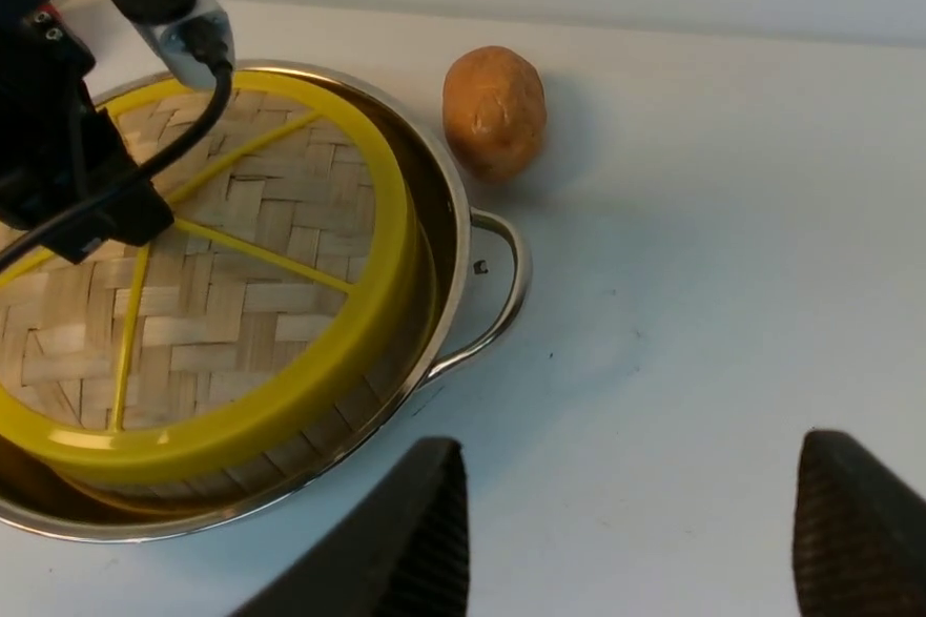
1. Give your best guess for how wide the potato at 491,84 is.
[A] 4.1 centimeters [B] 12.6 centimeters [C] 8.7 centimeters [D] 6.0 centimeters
D
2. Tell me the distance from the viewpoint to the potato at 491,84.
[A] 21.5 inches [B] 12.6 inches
A
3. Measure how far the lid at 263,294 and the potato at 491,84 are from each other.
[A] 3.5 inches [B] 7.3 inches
B
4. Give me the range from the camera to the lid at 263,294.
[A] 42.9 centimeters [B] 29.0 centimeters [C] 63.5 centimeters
A
